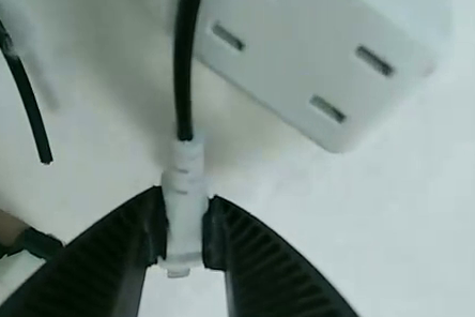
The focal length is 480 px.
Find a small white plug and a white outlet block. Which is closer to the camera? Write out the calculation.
Small white plug: pixel (184, 197), depth ~ 12.5 cm
White outlet block: pixel (335, 48), depth ~ 8.3 cm
Comparison: 8.3 < 12.5
Answer: white outlet block
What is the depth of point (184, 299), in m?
0.183
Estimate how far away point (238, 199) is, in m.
0.142
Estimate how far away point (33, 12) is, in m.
0.121
